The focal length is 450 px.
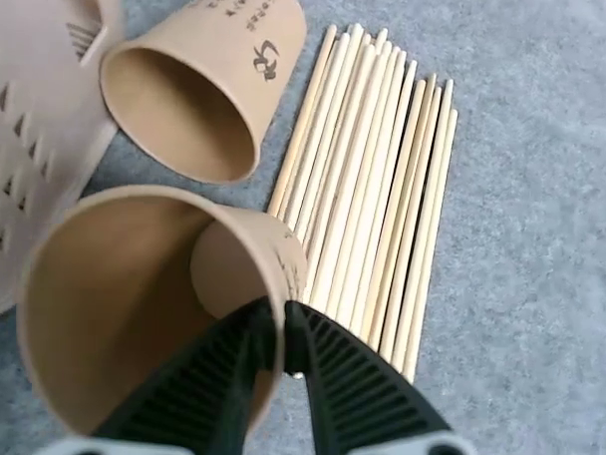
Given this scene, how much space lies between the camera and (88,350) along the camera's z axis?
0.451 feet

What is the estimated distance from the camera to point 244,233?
119 mm

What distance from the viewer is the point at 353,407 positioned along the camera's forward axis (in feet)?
0.287

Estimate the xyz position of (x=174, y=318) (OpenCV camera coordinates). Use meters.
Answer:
(-0.050, 0.036, 0.179)

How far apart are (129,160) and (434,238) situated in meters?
0.163

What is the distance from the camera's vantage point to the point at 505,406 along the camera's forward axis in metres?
0.227

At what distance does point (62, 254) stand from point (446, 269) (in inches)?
7.39

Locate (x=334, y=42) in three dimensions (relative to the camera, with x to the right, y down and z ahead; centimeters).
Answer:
(1.9, -11.4, 27.7)

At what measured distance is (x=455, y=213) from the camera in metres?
0.260

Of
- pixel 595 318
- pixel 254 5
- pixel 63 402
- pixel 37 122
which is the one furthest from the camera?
pixel 595 318

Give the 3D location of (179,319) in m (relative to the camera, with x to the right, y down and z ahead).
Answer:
(-0.049, 0.037, 0.181)

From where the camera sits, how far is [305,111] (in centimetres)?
25.0

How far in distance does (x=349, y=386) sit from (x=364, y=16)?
10.40 inches

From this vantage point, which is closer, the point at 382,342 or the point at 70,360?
the point at 70,360

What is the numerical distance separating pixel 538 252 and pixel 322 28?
19.0 cm

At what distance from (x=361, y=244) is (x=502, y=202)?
0.103m

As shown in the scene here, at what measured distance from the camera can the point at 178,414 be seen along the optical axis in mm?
86

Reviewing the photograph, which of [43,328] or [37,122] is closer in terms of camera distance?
[43,328]

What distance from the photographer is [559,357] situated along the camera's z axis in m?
0.245

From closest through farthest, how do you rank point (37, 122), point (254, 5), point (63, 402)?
point (63, 402)
point (37, 122)
point (254, 5)

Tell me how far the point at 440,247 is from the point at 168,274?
146mm

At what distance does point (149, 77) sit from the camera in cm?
21.6

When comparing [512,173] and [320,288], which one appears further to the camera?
[512,173]
